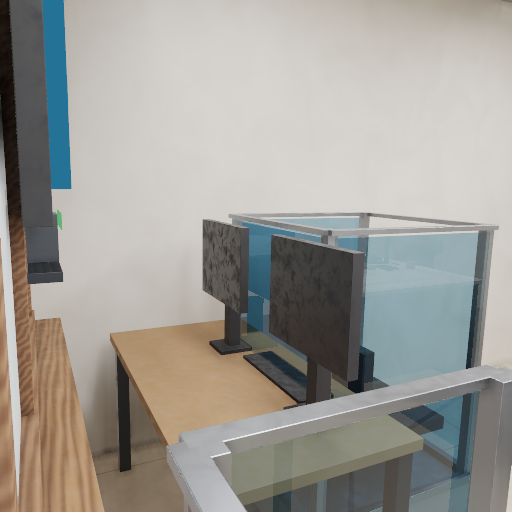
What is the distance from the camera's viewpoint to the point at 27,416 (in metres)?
1.18

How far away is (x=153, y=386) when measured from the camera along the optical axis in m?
1.81

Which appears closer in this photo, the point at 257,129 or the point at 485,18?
the point at 257,129

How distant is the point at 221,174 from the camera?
8.902ft

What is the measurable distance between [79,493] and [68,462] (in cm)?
12.6

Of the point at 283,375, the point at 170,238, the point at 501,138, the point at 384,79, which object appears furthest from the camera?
the point at 501,138

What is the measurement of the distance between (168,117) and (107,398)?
161.0cm

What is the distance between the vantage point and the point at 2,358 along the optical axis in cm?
25.9

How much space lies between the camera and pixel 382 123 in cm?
317.0

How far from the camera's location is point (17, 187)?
1101mm

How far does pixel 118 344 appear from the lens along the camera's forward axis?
2.27 m

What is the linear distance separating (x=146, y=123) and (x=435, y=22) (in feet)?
7.24

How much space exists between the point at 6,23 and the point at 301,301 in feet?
3.57

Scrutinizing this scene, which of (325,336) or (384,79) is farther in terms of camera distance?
(384,79)

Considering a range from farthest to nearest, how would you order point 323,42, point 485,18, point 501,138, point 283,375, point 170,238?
1. point 501,138
2. point 485,18
3. point 323,42
4. point 170,238
5. point 283,375

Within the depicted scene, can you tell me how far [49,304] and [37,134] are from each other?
1.65 meters

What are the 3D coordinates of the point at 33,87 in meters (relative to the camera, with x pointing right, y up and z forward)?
(-0.455, 0.345, 0.944)

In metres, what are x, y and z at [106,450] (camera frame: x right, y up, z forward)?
(-0.860, -1.119, 2.654)

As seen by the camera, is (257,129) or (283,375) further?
(257,129)

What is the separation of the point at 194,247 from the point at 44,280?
4.797ft

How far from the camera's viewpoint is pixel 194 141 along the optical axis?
2.61 meters

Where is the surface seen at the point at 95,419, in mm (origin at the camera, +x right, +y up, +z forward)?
(-904, -921, 2599)

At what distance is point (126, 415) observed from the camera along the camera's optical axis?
245.6cm
